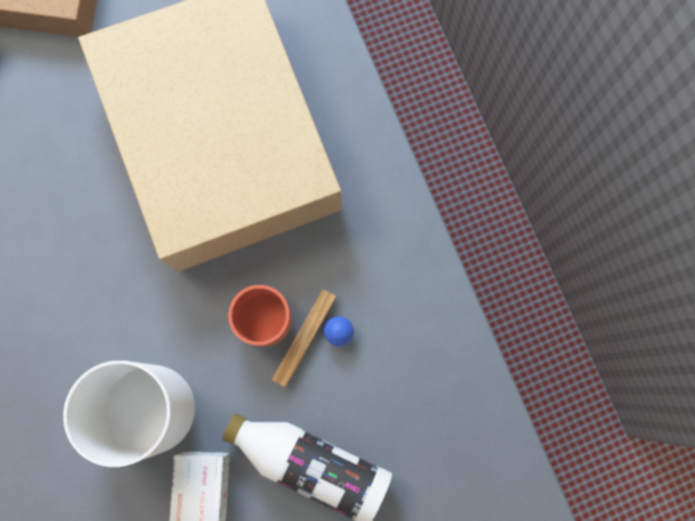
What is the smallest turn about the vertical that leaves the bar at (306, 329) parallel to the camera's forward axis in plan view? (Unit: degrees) 32°
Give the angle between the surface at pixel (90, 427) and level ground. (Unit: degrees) 90°
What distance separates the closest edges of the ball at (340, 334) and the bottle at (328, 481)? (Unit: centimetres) 9.3 centimetres
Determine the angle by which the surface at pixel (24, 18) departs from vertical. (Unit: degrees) 0°
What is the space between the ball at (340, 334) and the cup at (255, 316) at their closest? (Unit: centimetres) 3.6 centimetres
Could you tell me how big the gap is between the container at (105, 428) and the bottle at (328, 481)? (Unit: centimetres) 3.9 centimetres
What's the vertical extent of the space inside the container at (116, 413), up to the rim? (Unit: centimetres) 11.6 centimetres
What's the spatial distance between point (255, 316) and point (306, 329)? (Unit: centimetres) 5.8 centimetres
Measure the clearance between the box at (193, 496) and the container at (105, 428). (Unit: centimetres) 1.1 centimetres
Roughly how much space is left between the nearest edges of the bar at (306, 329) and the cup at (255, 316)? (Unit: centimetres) 1.1 centimetres
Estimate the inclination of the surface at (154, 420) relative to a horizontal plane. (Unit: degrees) 0°
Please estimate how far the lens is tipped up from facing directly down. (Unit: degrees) 9°
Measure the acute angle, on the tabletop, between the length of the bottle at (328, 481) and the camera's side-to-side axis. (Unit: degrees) 26°
